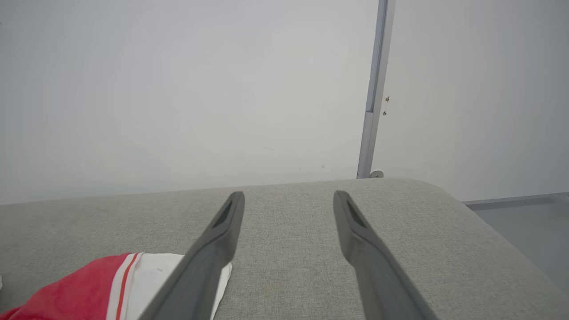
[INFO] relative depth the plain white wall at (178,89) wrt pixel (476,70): -0.09 meters
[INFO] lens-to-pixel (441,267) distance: 0.26 meters
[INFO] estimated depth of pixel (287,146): 0.58 meters
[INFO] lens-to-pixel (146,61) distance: 0.45 meters
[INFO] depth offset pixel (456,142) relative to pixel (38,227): 0.32 meters
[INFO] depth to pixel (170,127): 0.52 meters
